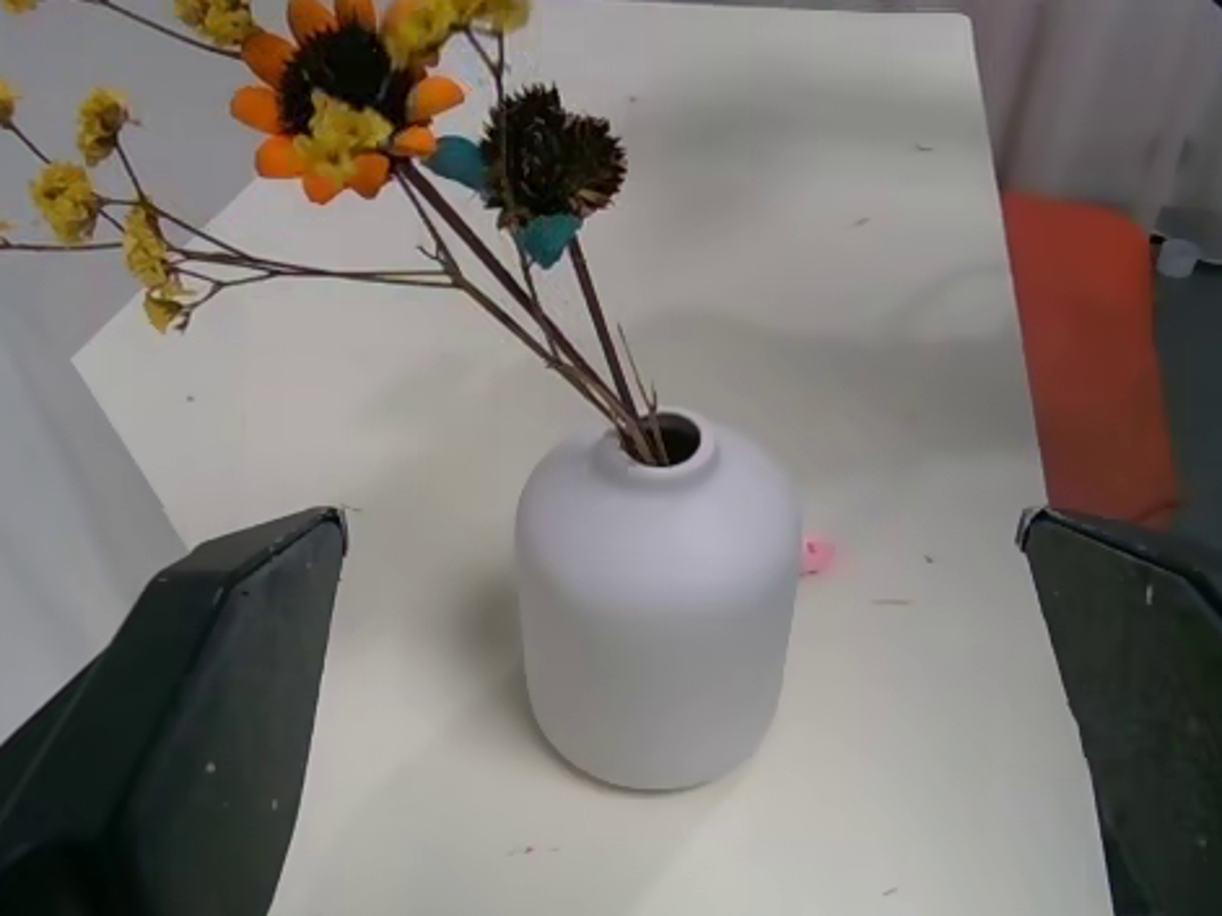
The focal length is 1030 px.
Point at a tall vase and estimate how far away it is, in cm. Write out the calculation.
Location: (655, 572)
Opposite edges: (520, 600), (792, 600)
Span in pixels = 792 - 520 = 272 px
True span ≈ 6.4 cm
Distance from the camera = focal length × true span / span in pixels = 1030 × 6.4 / 272 = 24.2 cm
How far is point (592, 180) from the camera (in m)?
0.190
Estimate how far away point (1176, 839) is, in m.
0.078
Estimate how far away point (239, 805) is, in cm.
7.3
